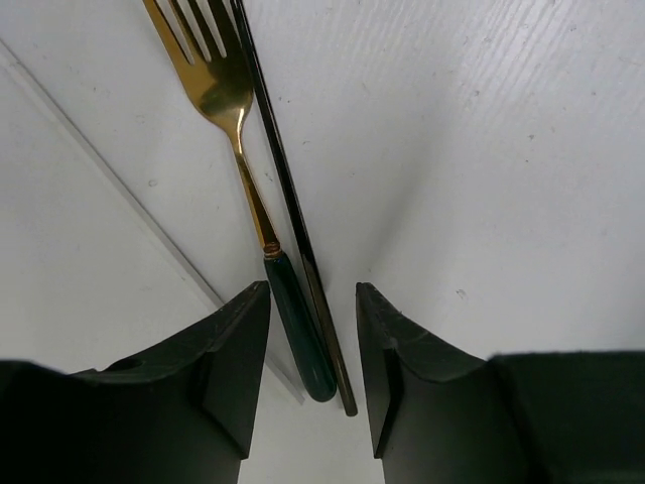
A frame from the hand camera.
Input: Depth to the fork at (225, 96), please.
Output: 5.5 inches
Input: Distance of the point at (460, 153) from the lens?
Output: 6.0 inches
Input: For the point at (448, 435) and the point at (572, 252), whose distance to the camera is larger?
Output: the point at (572, 252)
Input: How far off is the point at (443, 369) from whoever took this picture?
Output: 2.7 inches
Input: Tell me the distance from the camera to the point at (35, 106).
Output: 5.5 inches
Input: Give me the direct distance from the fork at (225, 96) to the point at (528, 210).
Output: 5.1 inches
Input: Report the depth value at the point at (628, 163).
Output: 6.2 inches
